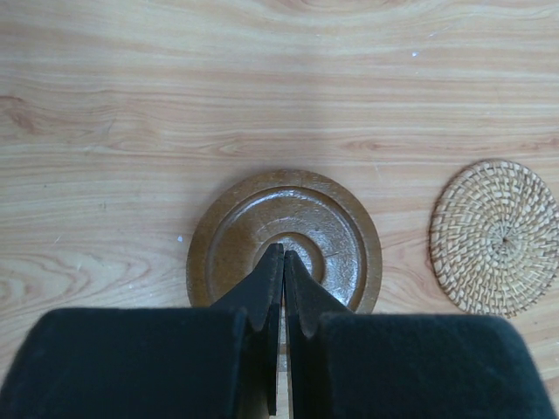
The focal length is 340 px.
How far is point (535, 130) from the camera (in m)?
0.238
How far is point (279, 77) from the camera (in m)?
0.193
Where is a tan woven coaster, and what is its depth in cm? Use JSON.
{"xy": [495, 216], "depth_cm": 22.4}
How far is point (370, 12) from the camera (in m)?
0.207
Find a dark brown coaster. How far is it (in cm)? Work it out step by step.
Position in the image: (295, 209)
Opposite edges: (193, 236), (379, 243)
Size in pixels = sqrt((379 - 193)^2 + (243 - 236)^2) = 186 px
Actual size: about 10.4 cm
Distance = focal length * actual size / size in pixels = 340 * 10.4 / 186 = 19.0 cm
